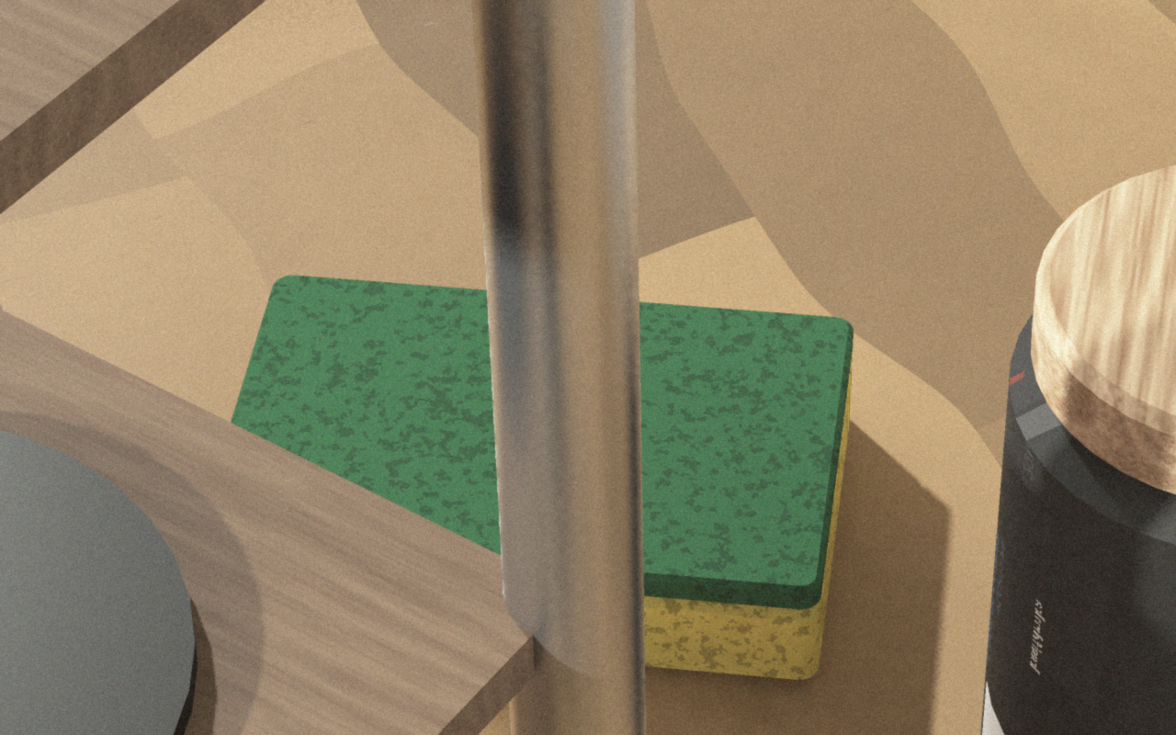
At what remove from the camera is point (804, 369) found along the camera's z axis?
66.8 centimetres

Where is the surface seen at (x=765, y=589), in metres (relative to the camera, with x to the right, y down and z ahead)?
(0.031, 0.039, 0.628)

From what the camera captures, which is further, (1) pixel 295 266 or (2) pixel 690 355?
(1) pixel 295 266

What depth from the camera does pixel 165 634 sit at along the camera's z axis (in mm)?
457

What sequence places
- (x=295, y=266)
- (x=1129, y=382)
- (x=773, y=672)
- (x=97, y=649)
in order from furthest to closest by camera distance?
1. (x=295, y=266)
2. (x=773, y=672)
3. (x=1129, y=382)
4. (x=97, y=649)

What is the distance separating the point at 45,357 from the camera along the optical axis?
19.78 inches

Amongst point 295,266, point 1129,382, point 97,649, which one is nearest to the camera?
point 97,649

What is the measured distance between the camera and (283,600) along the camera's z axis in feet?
1.531

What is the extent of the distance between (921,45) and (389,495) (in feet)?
0.649

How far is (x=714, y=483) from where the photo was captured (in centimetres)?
64.6

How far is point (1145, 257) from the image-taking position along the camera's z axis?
0.527 metres

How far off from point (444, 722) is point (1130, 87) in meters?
0.361

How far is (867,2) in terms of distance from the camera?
793 millimetres

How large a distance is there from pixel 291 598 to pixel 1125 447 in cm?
12.5

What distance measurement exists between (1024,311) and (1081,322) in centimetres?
20.0

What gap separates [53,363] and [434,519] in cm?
15.0

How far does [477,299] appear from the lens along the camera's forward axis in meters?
0.684

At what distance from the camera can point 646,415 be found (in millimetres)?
660

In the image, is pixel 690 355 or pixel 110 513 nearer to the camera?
pixel 110 513

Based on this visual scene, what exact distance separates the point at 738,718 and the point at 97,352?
160 millimetres

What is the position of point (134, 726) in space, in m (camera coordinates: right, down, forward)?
(-0.057, 0.045, 0.446)

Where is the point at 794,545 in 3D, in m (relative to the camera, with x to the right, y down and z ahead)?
(0.037, 0.032, 0.634)
